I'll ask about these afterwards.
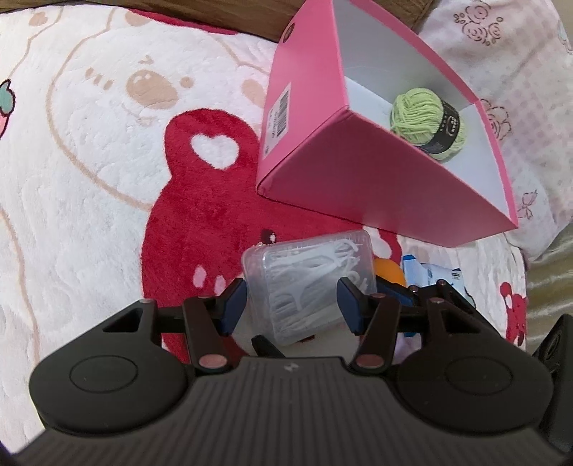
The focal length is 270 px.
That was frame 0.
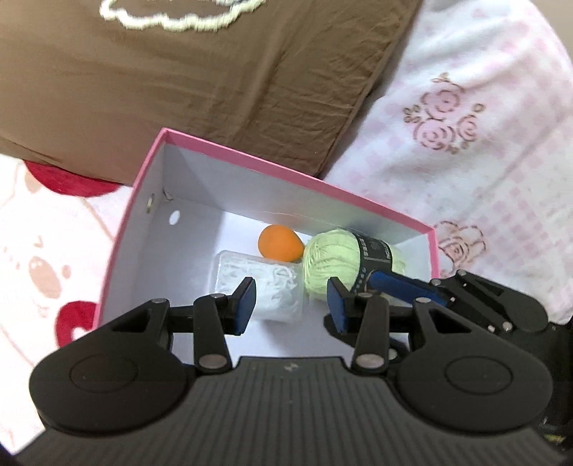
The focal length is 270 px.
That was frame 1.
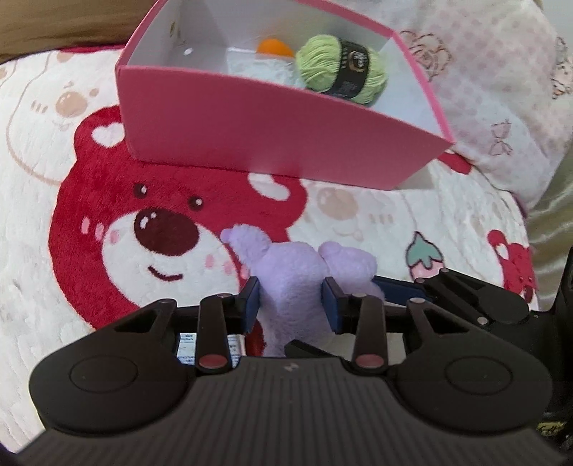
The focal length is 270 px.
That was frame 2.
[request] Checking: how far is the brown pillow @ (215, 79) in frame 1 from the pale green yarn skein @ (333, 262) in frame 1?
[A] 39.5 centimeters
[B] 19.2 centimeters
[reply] B
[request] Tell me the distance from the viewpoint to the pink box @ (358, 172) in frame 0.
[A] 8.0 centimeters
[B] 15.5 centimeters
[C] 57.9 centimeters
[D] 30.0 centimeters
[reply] B
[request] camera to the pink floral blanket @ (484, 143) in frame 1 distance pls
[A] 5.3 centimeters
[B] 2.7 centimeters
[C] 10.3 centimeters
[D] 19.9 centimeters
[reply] D
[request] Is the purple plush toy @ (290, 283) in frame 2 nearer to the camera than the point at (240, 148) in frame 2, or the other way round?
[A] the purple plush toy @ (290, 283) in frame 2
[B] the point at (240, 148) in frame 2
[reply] A
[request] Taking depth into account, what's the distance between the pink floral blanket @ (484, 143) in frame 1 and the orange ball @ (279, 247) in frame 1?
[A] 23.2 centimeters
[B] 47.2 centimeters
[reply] A
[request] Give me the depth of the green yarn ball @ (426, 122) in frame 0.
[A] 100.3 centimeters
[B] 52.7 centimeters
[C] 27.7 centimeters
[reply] C
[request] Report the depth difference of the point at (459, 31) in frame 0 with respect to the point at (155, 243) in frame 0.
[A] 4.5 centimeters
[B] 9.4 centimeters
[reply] B
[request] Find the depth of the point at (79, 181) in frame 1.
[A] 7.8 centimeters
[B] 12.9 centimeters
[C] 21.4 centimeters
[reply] C
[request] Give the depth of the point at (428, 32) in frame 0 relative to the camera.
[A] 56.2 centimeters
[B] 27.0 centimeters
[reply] B
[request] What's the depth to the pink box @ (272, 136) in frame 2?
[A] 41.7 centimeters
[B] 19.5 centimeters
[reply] B
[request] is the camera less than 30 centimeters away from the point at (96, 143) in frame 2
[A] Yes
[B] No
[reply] A
